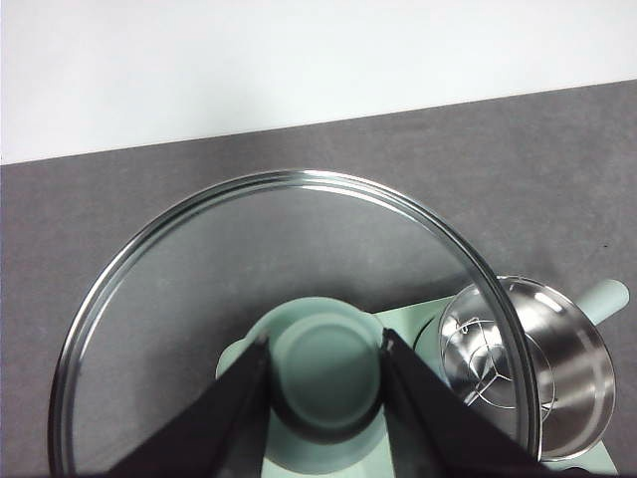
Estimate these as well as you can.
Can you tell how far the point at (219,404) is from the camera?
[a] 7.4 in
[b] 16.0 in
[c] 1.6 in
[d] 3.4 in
d
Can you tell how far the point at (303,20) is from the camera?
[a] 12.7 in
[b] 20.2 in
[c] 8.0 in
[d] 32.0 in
b
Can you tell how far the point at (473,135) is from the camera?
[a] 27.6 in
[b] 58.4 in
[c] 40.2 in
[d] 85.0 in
a
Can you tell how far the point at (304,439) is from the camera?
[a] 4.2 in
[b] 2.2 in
a
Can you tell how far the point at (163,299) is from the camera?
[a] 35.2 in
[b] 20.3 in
b
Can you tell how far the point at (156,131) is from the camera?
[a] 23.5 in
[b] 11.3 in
a
